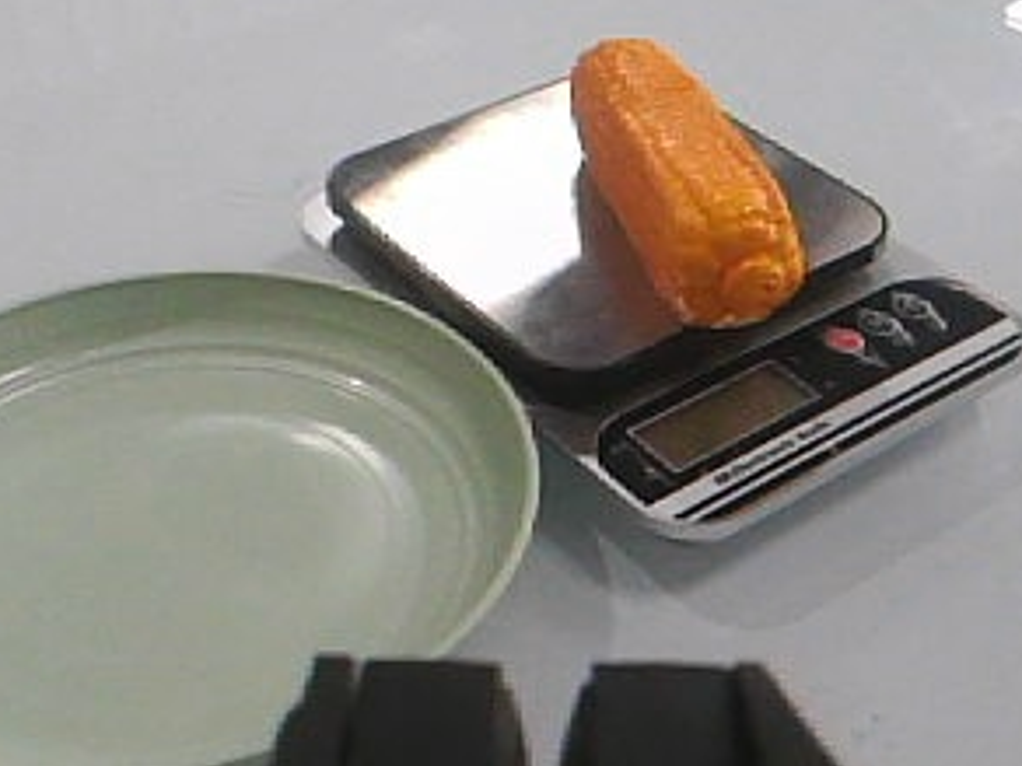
To grasp the corn, the gripper must open about 1.7 inches.
The Euclidean distance from the corn located at [701, 211] to the scale located at [467, 215] measures 3.7 inches.
The distance between the lens and the corn is 18.4 inches.
From the viewpoint of this photo, the plate located at [64, 561] is 17.9 inches away.
